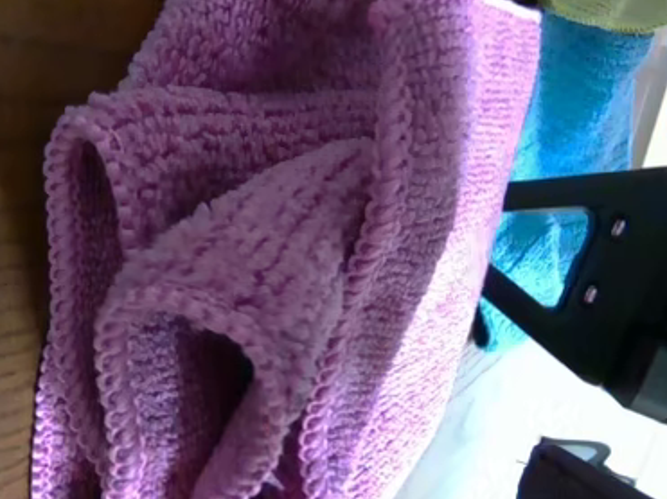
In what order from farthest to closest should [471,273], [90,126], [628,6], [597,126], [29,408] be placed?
[597,126] → [628,6] → [471,273] → [29,408] → [90,126]

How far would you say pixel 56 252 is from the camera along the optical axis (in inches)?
3.34

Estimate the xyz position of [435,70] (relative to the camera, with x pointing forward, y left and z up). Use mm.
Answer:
(91, -15, 27)

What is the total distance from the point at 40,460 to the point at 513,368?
1.547 feet

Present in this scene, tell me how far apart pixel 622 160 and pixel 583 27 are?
123 millimetres

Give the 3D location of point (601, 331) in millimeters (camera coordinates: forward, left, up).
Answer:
(184, -77, -24)

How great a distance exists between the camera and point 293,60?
11.8cm

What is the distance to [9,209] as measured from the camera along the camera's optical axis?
0.281 feet

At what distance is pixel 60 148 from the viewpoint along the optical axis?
79 mm

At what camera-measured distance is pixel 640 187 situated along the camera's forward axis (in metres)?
0.186

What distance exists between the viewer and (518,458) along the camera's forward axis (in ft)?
2.431

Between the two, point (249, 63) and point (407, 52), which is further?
point (249, 63)

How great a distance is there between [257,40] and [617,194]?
0.127 meters

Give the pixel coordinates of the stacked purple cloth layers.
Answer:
(274, 284)

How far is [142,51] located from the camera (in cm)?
9.8

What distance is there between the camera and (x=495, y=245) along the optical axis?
308mm

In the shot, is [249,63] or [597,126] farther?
[597,126]

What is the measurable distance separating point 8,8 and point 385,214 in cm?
6.3
